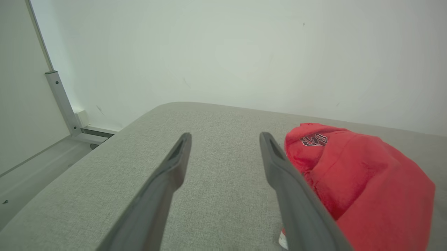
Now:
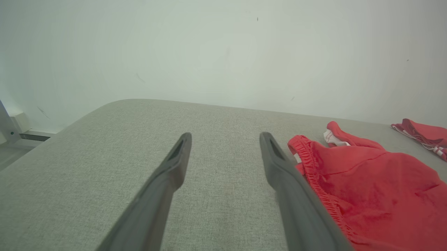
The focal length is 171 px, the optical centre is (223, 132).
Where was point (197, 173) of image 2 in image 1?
[252, 176]
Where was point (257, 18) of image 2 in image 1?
[305, 23]
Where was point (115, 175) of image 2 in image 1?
hidden
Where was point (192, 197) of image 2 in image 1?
[250, 199]
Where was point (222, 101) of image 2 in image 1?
[263, 105]
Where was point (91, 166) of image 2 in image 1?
[156, 162]
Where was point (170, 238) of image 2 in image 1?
[233, 236]
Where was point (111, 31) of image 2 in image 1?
[164, 39]
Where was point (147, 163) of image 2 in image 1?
[205, 163]
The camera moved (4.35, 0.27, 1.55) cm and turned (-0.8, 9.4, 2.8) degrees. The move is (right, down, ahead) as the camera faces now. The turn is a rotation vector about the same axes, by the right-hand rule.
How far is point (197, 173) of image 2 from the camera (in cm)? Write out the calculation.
Same point in image 1: (252, 176)
Lens distortion: small
Without the rotation = (252, 176) rotated by (0.8, -9.4, -2.8) degrees = (226, 172)
Shift in x = 226 - 197 = 29 px
Pixels from centre = 226 - 223 = 3 px
Depth = (focal length × move right - pixels from centre × move ahead) / shift = (171 × 4.35 - 3 × 1.55) / 29 = (743.85 - 4.65) / 29 = 739.2 / 29 = 25.5 cm
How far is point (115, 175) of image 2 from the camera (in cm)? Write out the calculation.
Same point in image 1: hidden, so can't triangulate
Estimated depth ≈ 24.4 cm
